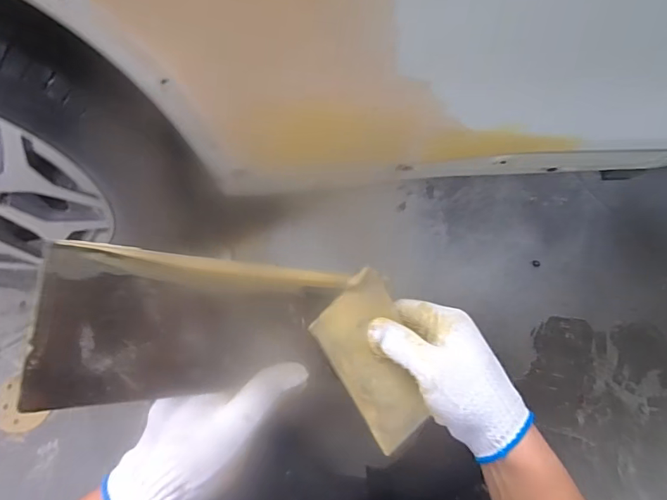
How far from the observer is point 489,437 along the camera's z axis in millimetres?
351

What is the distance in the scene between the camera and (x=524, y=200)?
44.27 inches

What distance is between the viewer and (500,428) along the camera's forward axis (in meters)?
0.348

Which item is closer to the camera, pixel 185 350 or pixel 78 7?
pixel 185 350

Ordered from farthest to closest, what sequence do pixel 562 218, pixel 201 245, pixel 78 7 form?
pixel 562 218, pixel 201 245, pixel 78 7

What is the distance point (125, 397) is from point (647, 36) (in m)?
0.765

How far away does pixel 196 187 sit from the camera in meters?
0.726

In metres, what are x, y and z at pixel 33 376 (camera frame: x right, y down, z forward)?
(-0.149, 0.063, 0.227)

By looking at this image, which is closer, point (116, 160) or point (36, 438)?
point (116, 160)

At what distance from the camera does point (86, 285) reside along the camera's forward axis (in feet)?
0.767

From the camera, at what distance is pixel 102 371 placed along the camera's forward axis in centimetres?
25.2

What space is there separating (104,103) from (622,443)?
101.5 cm

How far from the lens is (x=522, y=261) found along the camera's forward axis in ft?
3.479

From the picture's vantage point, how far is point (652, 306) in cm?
100.3

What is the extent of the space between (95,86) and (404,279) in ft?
2.422

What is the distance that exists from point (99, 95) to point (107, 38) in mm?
145

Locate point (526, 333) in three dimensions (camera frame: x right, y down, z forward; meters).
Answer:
(0.383, 0.167, 0.943)

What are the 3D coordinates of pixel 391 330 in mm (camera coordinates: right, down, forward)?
(45, 63, 368)

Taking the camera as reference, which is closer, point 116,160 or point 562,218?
point 116,160

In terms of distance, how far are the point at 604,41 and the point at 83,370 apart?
77.7cm

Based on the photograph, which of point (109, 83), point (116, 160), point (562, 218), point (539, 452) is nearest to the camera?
point (539, 452)

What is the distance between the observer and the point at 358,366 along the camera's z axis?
0.374m

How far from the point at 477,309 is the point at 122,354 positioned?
34.27 inches
